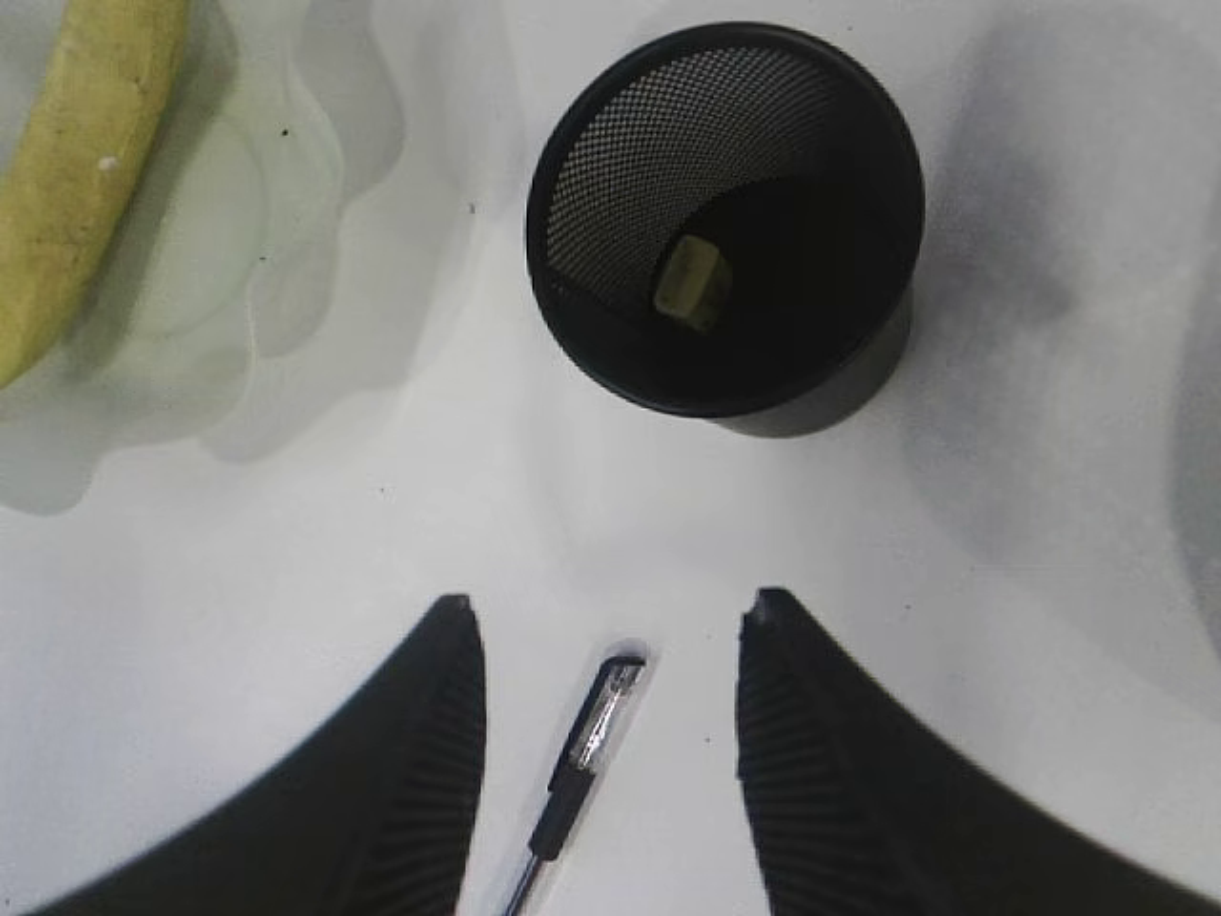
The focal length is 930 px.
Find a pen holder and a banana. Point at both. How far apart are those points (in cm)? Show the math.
Pen holder: at (727, 214), depth ≈ 28.7 cm
Banana: at (69, 180), depth ≈ 33.4 cm
Gap in the image plane ≈ 22.9 cm
Depth gap = 33.4 - 28.7 = 4.7 cm
Total distance = √(gap in the image plane² + depth gap²) = √(22.9² + 4.7²) = 23.4 cm
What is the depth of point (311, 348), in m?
0.340
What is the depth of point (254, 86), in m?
0.352
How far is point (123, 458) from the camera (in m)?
0.364
